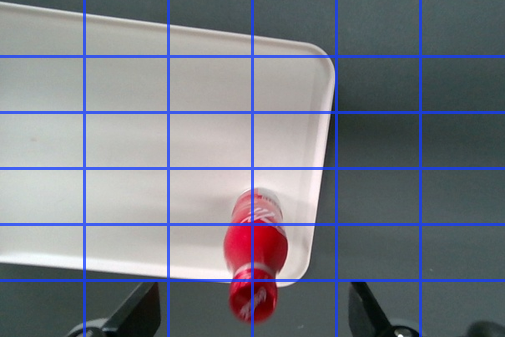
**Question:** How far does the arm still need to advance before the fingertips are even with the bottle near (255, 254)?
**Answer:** about 1.5 in

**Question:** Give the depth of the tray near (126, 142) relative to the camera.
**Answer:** about 12.8 in

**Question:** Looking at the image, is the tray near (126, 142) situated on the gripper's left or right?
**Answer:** left

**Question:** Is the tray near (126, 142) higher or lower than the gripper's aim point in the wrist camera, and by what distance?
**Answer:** 2.6 in up

